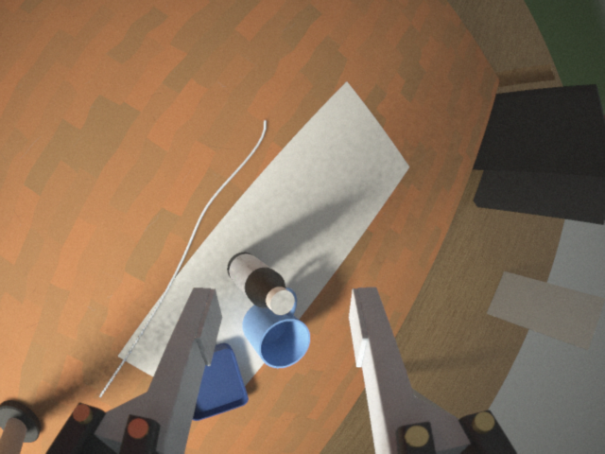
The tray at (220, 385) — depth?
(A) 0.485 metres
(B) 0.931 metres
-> A
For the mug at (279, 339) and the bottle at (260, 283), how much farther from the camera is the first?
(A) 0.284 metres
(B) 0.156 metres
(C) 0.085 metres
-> B
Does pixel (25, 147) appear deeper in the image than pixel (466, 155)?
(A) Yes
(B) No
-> B
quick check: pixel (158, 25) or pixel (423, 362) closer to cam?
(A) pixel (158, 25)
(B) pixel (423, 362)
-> A
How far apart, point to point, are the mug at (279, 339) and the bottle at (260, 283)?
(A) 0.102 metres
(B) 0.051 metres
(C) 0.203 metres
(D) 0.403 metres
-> C
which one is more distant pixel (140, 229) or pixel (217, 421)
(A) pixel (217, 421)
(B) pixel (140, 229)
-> A
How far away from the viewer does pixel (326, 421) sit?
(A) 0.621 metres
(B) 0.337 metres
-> A
